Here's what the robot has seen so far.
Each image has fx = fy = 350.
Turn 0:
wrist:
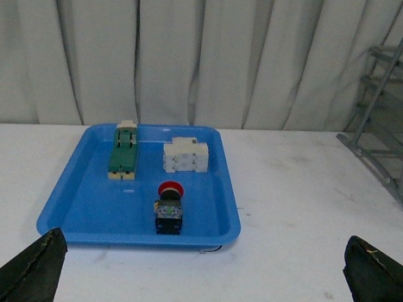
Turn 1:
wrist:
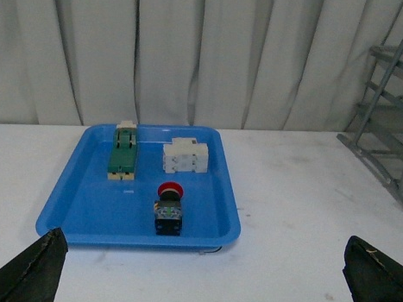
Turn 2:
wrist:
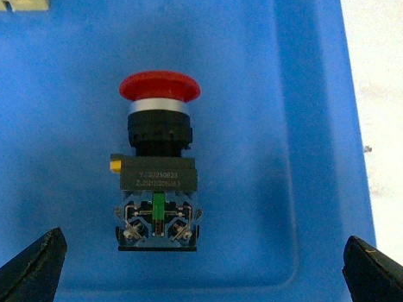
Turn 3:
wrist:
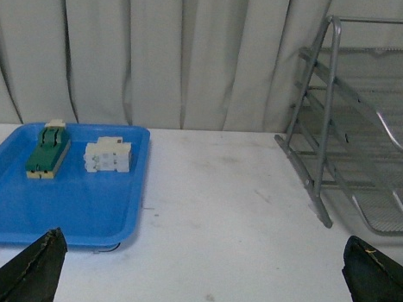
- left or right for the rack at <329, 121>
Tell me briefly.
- The rack at <329, 121>? right.
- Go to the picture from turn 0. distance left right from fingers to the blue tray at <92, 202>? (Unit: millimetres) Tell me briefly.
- Roughly 124 mm left for the blue tray at <92, 202>.
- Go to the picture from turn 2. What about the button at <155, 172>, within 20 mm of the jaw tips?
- No
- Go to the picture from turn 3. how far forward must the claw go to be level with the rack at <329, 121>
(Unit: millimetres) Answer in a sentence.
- I'd say 364 mm.
